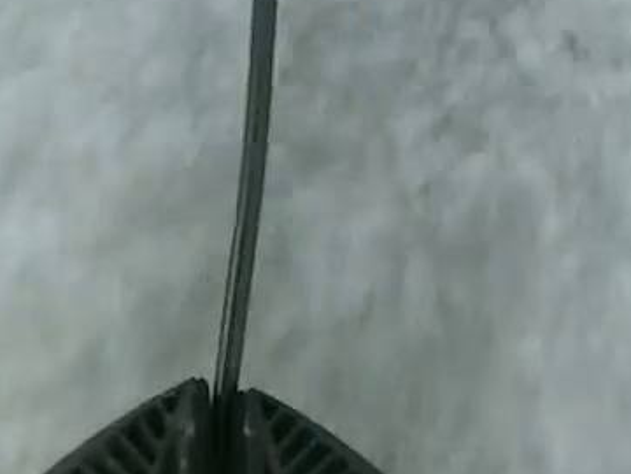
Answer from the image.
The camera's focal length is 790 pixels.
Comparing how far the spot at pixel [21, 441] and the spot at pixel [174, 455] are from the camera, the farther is the spot at pixel [21, 441].
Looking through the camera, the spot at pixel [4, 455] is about 13.1 centimetres away.
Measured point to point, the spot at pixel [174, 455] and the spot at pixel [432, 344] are 5.4 centimetres apart.
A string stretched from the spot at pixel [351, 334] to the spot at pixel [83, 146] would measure 5.7 centimetres.
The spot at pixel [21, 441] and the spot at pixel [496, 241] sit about 9.0 centimetres from each other.
